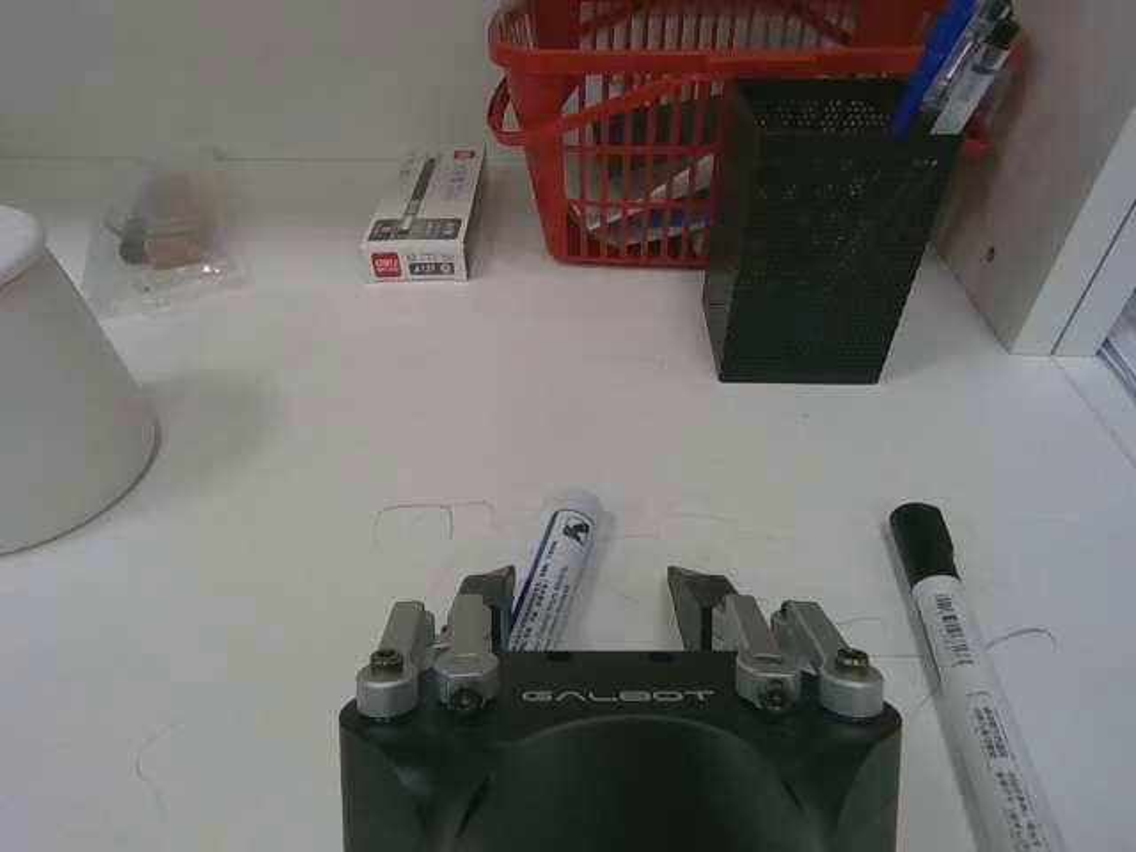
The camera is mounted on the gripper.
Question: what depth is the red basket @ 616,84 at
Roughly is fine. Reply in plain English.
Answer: The camera is 33 cm from the red basket @ 616,84.

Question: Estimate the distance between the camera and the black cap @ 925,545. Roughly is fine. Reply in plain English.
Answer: It's about 23 cm away.

